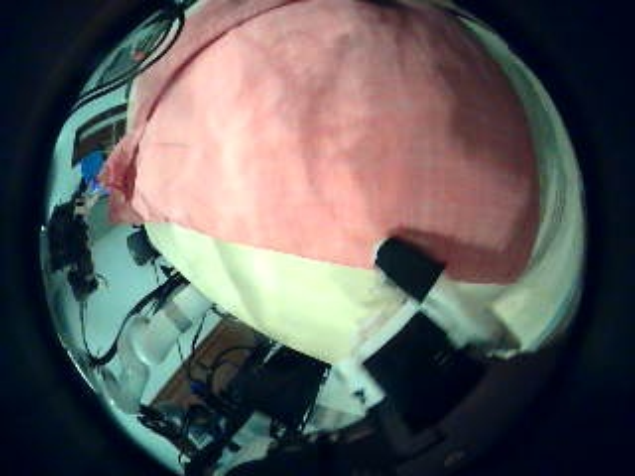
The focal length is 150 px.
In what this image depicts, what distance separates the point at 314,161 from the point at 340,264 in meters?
0.058

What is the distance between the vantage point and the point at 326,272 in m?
0.099

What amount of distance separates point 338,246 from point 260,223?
5.1cm

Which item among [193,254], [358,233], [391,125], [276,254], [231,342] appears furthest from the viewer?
[231,342]

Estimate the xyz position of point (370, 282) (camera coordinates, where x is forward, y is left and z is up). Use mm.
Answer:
(89, -37, -31)

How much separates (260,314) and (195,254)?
0.138 metres

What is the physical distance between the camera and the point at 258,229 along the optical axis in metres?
0.097

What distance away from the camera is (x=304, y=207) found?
76 millimetres

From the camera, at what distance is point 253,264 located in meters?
0.132

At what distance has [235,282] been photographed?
0.172m

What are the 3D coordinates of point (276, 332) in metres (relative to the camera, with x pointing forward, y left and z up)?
(0.205, 0.055, -0.155)

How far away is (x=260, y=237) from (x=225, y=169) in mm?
51

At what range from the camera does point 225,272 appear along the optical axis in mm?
171

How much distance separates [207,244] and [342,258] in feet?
0.532

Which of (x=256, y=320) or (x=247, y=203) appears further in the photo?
(x=256, y=320)

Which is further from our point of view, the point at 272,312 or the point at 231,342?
the point at 231,342

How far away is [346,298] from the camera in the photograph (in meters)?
0.104

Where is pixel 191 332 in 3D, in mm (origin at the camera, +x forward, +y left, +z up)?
(1097, 1268, -1038)

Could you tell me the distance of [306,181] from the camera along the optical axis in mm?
69

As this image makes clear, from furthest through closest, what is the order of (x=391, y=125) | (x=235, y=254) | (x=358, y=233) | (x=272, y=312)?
(x=272, y=312), (x=235, y=254), (x=358, y=233), (x=391, y=125)

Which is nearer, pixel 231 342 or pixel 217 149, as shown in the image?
pixel 217 149

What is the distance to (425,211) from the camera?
0.052 metres

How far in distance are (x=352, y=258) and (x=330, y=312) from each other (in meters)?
0.069
